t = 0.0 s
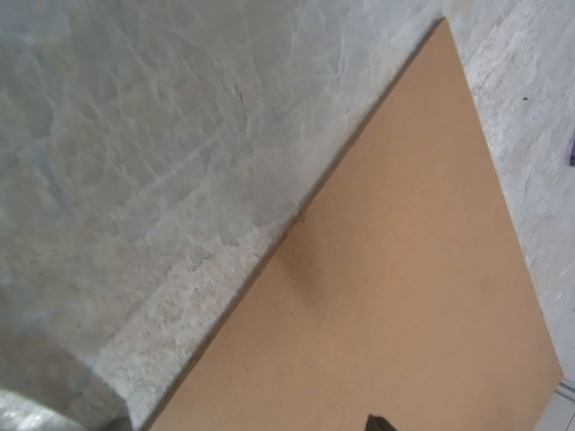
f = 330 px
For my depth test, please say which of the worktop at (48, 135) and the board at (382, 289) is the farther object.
The board.
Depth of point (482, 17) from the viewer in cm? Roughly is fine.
15 cm.
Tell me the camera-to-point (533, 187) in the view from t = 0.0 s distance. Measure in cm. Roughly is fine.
26 cm.
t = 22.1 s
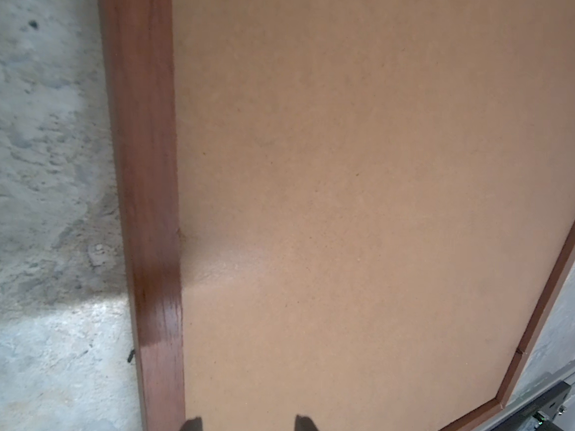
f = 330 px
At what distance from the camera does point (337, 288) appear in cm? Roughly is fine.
16 cm.
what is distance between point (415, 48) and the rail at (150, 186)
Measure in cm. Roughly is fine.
11 cm.
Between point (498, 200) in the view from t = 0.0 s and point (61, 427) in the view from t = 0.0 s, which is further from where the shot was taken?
Point (498, 200) in the view from t = 0.0 s.
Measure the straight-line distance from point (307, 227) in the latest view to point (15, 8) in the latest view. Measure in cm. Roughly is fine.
11 cm.
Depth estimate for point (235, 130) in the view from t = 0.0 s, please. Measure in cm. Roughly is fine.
9 cm.
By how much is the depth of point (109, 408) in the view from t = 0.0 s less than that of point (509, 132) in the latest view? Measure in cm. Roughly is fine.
11 cm.
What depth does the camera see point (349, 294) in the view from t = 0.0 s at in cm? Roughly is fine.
13 cm.
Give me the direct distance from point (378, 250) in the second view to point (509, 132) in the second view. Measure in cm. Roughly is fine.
10 cm.
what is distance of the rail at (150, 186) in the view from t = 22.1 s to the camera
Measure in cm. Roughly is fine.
9 cm.
